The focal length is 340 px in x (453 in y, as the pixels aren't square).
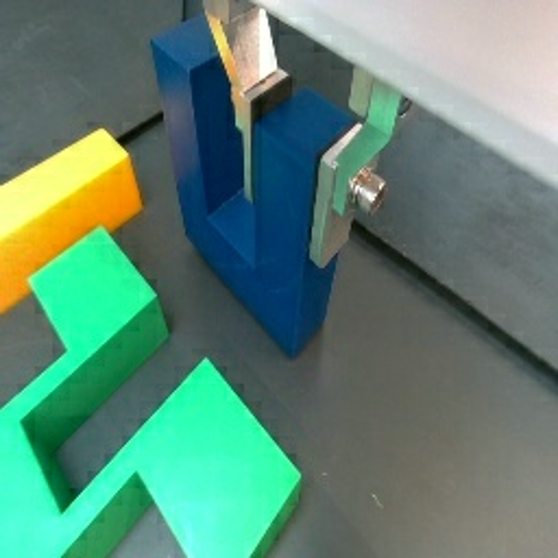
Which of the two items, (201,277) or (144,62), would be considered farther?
(144,62)

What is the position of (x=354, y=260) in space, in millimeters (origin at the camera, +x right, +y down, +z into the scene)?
(56, -11, 233)

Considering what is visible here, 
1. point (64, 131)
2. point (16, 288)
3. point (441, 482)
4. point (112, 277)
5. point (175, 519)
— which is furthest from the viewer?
point (64, 131)

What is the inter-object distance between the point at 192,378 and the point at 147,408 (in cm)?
4.3

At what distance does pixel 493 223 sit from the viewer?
198 millimetres

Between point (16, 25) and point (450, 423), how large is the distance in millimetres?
356

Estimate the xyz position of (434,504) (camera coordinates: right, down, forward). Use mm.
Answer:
(76, 78, 158)

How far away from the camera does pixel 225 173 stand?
0.639 feet

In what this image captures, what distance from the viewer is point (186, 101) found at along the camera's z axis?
0.529 ft

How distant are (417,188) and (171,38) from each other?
0.159 meters

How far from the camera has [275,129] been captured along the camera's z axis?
5.09 inches

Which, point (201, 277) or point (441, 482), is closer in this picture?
point (441, 482)

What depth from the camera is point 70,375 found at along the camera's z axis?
6.24 inches

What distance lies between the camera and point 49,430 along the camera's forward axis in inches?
6.37

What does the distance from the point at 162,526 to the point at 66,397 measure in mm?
64

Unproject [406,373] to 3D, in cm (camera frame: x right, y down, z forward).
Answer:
(7.5, 3.9, 19.1)

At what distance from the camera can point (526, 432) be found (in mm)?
174

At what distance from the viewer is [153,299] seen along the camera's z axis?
18.0 centimetres

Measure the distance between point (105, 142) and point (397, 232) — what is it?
205mm

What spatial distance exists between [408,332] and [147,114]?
26.0cm

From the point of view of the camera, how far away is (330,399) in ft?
0.603

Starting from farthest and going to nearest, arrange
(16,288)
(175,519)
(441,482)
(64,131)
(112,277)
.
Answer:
(64,131) > (16,288) > (112,277) > (441,482) > (175,519)

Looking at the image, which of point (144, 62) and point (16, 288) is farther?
point (144, 62)
